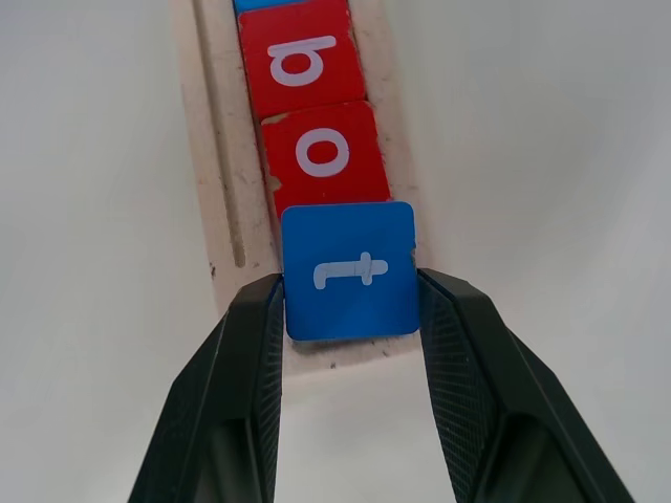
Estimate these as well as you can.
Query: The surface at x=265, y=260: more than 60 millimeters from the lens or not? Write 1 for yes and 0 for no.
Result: 1
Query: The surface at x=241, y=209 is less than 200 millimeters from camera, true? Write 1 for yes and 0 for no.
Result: 1
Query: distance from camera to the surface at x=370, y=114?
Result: 112 millimeters.
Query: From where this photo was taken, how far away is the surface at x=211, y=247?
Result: 114 millimeters.
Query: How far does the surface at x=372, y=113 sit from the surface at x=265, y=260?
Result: 50 millimeters.
